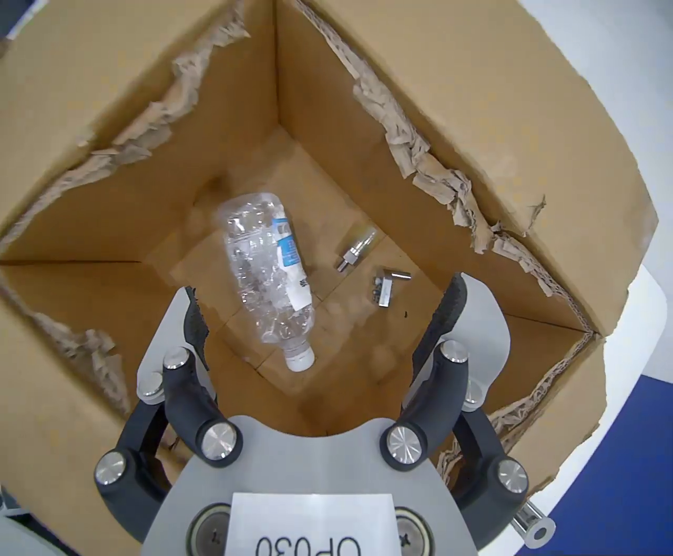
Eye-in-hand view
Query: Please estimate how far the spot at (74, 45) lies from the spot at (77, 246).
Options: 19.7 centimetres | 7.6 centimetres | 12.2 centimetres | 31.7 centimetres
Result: 12.2 centimetres
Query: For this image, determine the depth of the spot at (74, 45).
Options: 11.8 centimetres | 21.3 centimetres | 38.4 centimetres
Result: 11.8 centimetres
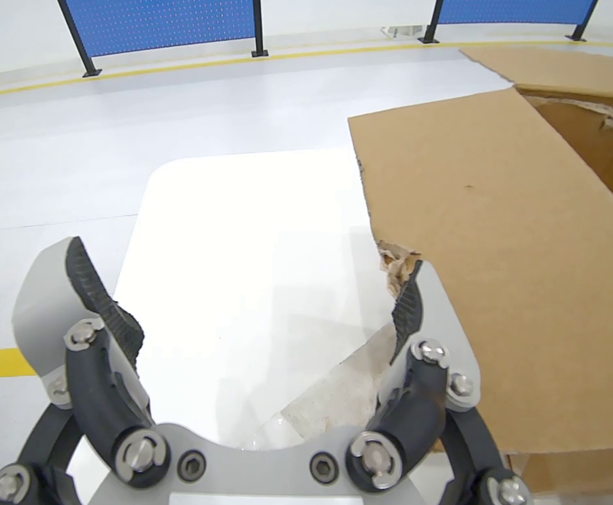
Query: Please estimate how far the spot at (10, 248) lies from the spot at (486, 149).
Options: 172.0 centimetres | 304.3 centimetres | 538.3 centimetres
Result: 172.0 centimetres
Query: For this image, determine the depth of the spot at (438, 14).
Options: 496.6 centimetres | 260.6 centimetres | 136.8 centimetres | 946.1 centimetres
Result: 260.6 centimetres
